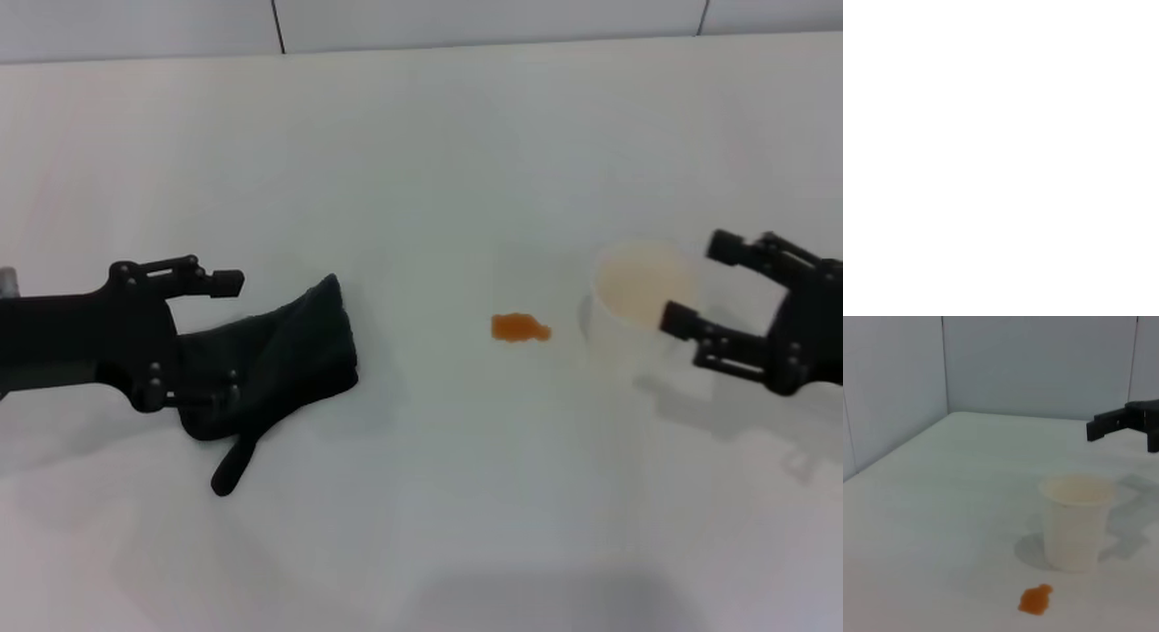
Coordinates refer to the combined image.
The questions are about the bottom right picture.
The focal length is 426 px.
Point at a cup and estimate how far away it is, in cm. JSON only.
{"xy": [1076, 524], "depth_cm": 39.0}
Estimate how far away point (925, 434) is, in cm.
83.1
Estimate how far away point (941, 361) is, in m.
0.920
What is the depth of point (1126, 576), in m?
0.418
